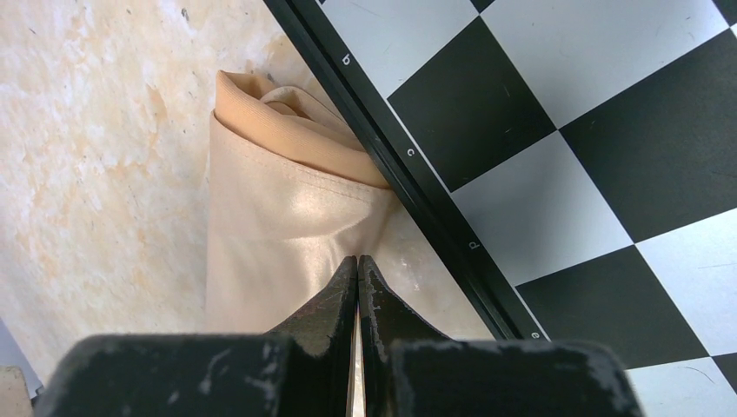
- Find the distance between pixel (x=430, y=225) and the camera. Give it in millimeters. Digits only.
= 123
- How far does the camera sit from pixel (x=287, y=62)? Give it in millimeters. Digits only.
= 155
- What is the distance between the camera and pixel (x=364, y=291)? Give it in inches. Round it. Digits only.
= 4
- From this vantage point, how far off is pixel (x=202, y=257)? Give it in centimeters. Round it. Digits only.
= 24
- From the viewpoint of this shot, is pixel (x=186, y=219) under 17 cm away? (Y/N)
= N.
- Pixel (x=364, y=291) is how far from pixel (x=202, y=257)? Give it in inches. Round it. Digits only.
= 7
